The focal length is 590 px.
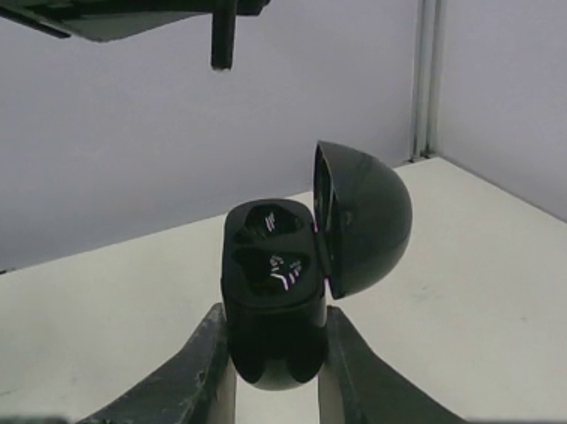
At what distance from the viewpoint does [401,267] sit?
2.075 ft

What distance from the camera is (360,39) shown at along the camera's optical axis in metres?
0.84

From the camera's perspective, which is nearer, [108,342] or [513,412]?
[513,412]

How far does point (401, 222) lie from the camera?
11.1 centimetres

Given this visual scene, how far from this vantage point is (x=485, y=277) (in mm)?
607

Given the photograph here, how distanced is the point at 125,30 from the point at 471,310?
45.9 centimetres

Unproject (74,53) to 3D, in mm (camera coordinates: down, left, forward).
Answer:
(-183, 243, 688)

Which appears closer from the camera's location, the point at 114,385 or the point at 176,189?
the point at 114,385

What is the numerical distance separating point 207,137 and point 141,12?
63.6 cm

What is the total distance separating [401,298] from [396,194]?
1.601 ft

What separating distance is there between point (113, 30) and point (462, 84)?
0.73m

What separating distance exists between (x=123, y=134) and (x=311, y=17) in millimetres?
293

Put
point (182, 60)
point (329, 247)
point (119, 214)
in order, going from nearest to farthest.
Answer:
point (329, 247)
point (182, 60)
point (119, 214)

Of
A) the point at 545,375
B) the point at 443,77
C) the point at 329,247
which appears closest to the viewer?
the point at 329,247

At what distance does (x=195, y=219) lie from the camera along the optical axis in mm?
850

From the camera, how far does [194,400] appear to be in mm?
86

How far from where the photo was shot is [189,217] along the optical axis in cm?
84.4

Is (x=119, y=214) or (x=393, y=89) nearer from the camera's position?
(x=119, y=214)

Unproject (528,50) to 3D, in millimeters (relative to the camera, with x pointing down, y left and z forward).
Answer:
(-199, -302, 728)

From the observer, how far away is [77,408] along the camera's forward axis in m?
0.48

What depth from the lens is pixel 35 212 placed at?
29.28 inches

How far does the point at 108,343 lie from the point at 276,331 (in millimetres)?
475

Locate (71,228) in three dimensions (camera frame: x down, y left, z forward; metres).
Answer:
(0.023, 0.281, 0.773)
